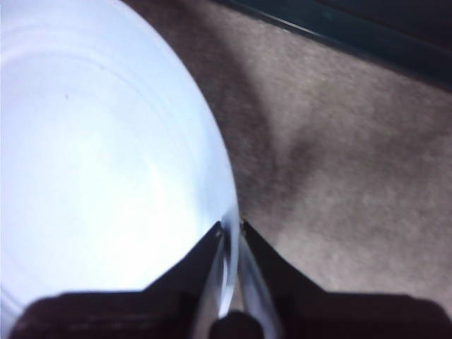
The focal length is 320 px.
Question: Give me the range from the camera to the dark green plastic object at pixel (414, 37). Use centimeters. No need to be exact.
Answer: 11

